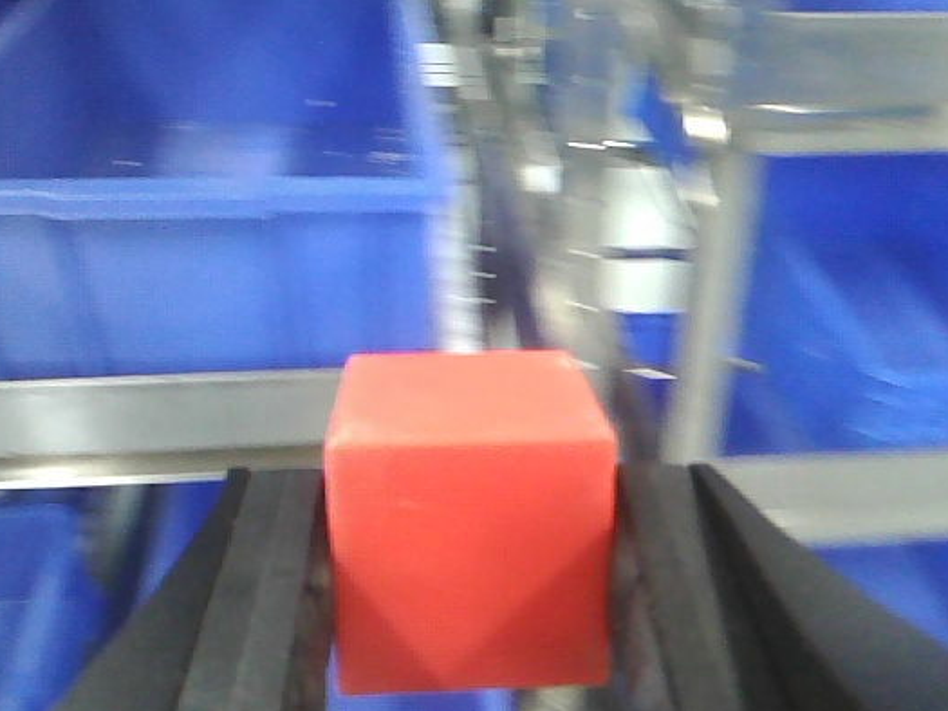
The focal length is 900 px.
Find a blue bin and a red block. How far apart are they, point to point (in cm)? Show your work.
Blue bin: at (161, 145), depth ≈ 93.4 cm
Red block: at (470, 464), depth ≈ 10.2 cm
Offset in the image plane ≈ 35.8 cm
Depth offset = 93.4 − 10.2 = 83.2 cm
Distance = √(offset in the image plane² + depth offset²) = √(35.8² + 83.2²) = 90.6 cm
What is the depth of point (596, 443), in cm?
10.4
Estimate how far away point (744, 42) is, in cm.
63.2
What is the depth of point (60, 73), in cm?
85.7
